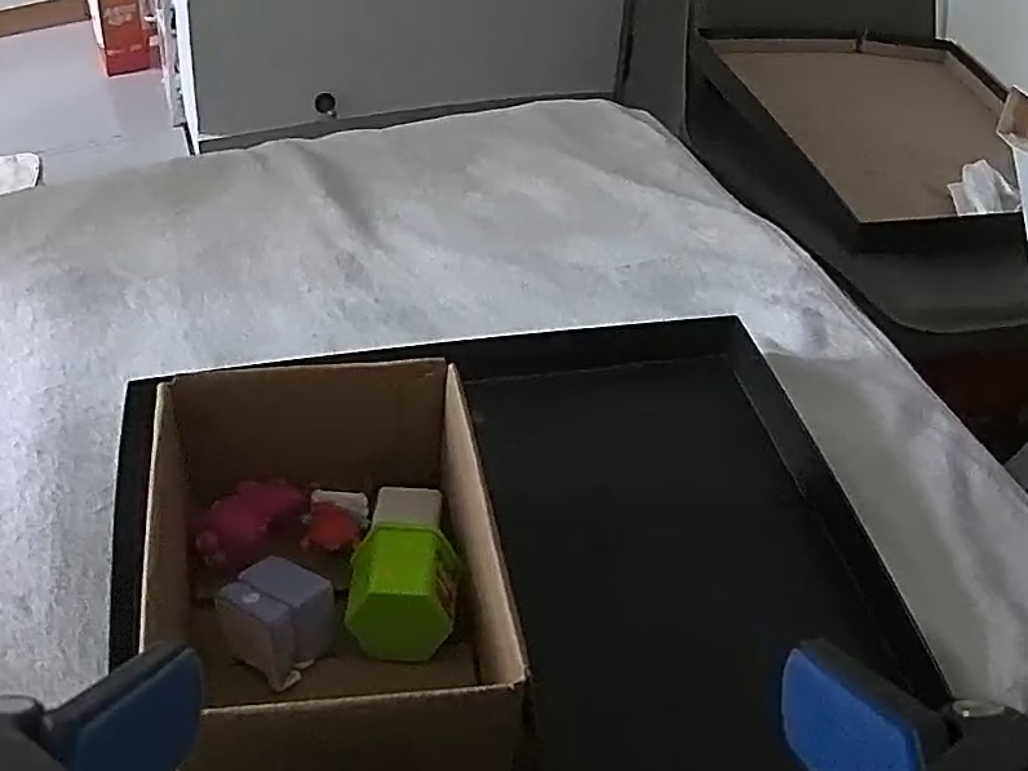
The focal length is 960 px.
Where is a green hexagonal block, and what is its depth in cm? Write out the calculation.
Position in the image: (400, 597)
Edges: (394, 659), (410, 527)
Size in pixels = √((410 - 394)² + (659 - 527)²) = 133 px
Actual size ≈ 6.5 cm
Distance from the camera = focal length · actual size / size in pixels = 960 · 6.5 / 133 = 46.9 cm
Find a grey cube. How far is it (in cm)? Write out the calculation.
Position in the image: (282, 612)
Edges: (240, 574), (316, 662)
Size in pixels = √((316 - 240)² + (662 - 574)²) = 116 px
Actual size ≈ 5.7 cm
Distance from the camera = focal length · actual size / size in pixels = 960 · 5.7 / 116 = 47.2 cm
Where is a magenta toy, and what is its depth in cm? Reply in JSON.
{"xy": [243, 522], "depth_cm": 48.9}
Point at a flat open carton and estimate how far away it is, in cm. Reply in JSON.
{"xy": [869, 119], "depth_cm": 99.6}
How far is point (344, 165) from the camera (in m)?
0.90
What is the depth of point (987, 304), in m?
0.81
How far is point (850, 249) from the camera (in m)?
0.84
